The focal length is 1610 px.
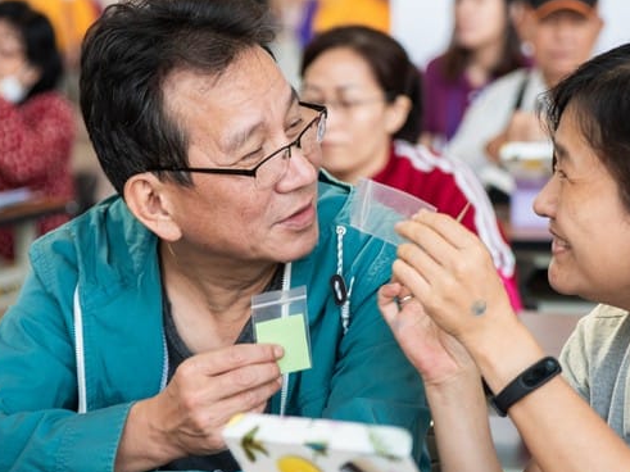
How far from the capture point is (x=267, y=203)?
6.55 feet

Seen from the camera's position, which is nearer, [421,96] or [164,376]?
[164,376]

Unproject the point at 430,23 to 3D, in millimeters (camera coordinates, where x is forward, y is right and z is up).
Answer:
(6233, 446, 818)

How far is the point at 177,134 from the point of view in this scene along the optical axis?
6.63 feet

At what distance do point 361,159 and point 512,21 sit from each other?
2.04m

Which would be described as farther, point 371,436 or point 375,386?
point 375,386

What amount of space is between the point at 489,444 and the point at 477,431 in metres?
0.02

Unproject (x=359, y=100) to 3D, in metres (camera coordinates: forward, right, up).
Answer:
(4.02, 0.11, 0.34)

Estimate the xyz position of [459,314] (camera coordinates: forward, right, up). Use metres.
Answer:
(1.68, 0.15, -0.08)

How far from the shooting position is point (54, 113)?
17.6 ft

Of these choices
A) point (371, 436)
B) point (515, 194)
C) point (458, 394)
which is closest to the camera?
point (371, 436)

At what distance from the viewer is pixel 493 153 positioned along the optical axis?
17.4 ft

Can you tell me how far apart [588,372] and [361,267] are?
0.32m

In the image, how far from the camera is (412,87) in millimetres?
4216

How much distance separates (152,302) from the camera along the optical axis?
6.79 ft

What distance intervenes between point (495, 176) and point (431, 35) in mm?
1344

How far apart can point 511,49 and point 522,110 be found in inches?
31.0

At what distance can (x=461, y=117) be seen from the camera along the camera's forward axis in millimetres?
6205

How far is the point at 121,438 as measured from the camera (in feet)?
6.24

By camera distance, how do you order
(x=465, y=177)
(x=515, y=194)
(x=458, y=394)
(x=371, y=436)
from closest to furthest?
(x=371, y=436), (x=458, y=394), (x=465, y=177), (x=515, y=194)

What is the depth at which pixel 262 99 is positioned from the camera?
201 centimetres

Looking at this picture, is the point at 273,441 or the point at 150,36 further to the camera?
the point at 150,36

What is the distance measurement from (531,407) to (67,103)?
4168mm
